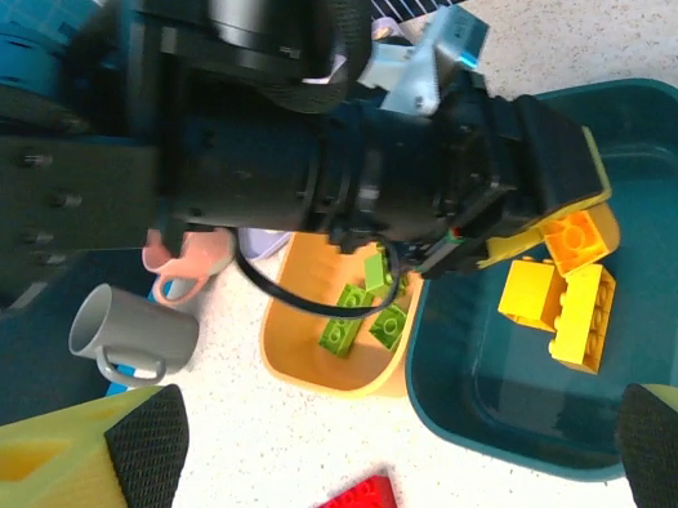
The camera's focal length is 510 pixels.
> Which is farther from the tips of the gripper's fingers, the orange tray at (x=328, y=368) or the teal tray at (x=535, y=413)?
the orange tray
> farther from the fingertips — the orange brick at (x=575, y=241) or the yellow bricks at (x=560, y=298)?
the yellow bricks
